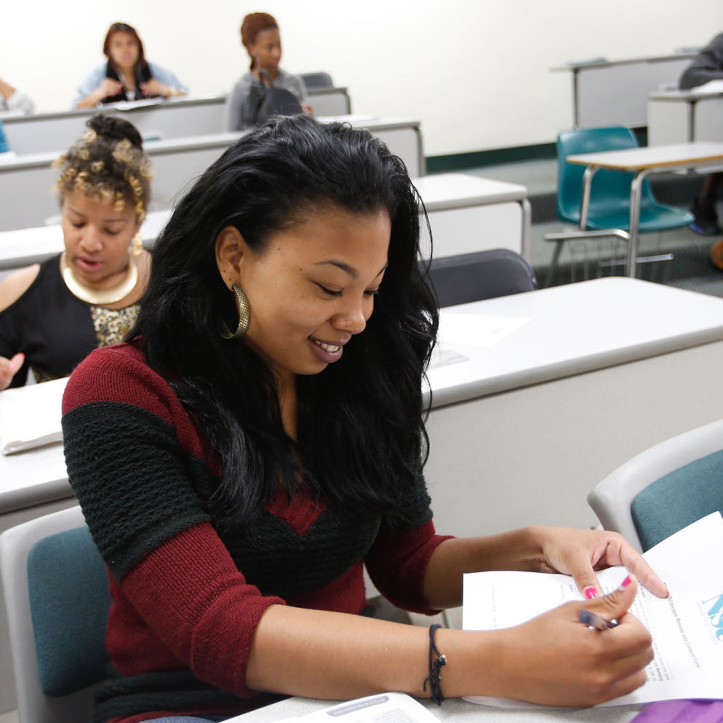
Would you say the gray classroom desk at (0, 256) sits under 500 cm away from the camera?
Yes
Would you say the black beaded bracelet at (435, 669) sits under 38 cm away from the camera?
No
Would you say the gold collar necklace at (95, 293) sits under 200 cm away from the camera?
Yes
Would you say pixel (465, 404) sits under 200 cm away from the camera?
Yes
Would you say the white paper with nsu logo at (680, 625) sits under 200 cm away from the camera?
Yes
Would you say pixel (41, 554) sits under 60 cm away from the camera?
No
